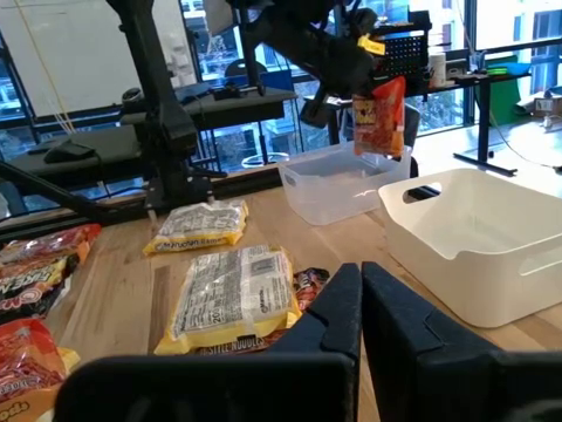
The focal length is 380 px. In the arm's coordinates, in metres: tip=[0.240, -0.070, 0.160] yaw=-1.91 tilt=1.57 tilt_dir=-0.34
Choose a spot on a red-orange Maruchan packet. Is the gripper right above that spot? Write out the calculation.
Red-orange Maruchan packet: pixel (4, 363)
Going straight down, the gripper lands: below the picture
Error right in the picture ≈ -0.255 m
Error up in the picture ≈ 0.116 m
Picture right, in the arm's axes = (cos(yaw), sin(yaw)) = (cos(-1.91), sin(-1.91)) = (-0.333, -0.943)
Picture up, in the arm's axes = (-sin(yaw), cos(yaw)) = (0.943, -0.333)
Move = error right × picture right + error up × picture up = -0.255 × (-0.333, -0.943) + 0.116 × (0.943, -0.333) = (0.194, 0.202) m
Goal = tip + move = (0.240, -0.070) + (0.194, 0.202) = (0.434, 0.132) m
Distance to move = √(0.194² + 0.202²) = 0.280 m
Lined up (within 0.02 m)? 0.280 ≥ 0.02, so no
